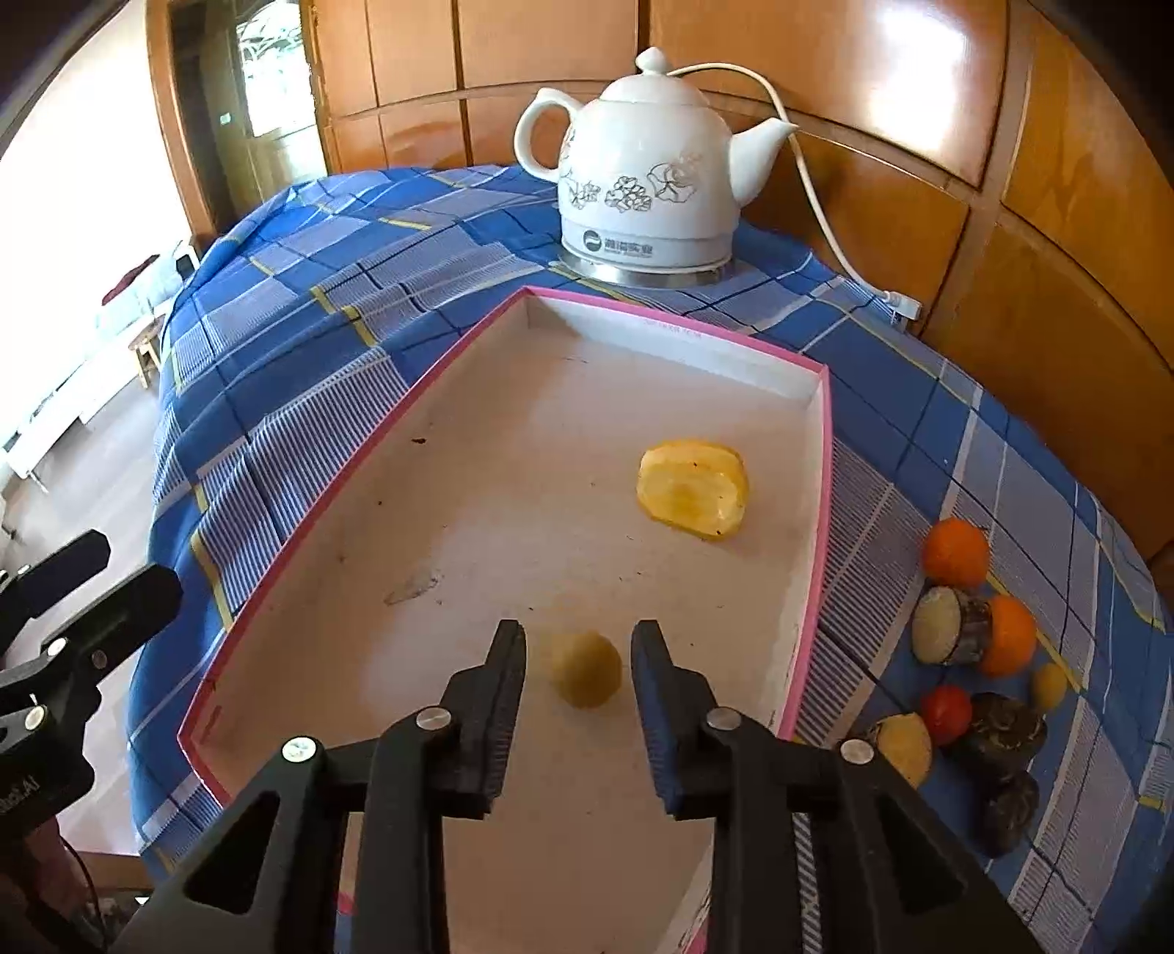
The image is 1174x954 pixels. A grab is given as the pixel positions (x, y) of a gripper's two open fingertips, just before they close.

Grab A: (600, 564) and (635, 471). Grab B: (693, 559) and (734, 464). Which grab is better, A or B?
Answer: B

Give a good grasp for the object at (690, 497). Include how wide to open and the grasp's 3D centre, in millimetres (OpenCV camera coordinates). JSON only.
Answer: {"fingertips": [[652, 561], [693, 433]], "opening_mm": 75, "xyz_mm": [43, -10, 193]}

